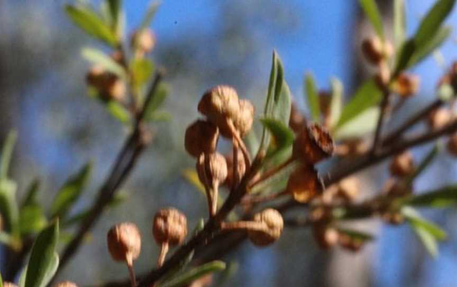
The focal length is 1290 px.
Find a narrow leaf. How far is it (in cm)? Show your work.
Location: (312, 97)
Opposite edges: (308, 73), (317, 122)
Size in the image = sqrt((317 - 308)**2 + (122 - 73)**2) = 50 px
Real size ~ 1.1 cm
Depth = focal length * real size / size in the image = 1290 * 1.1 / 50 = 28.4 cm
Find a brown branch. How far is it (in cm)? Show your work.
Location: (114, 175)
Opposite edges: (55, 277), (160, 73)
Size in the image = sqrt((160 - 55)**2 + (277 - 73)**2) = 229 px
Real size ~ 5.1 cm
Depth = focal length * real size / size in the image = 1290 * 5.1 / 229 = 28.7 cm
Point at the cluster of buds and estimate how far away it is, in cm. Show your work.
Location: (208, 137)
Opposite edges: (211, 216), (226, 86)
Size in the image = sqrt((226 - 211)**2 + (216 - 86)**2) = 131 px
Real size ~ 1.9 cm
Depth = focal length * real size / size in the image = 1290 * 1.9 / 131 = 18.7 cm
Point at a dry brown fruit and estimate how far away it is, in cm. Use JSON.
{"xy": [312, 144], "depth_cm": 18.4}
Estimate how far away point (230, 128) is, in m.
0.19
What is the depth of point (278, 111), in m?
0.19
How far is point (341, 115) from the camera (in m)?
0.30
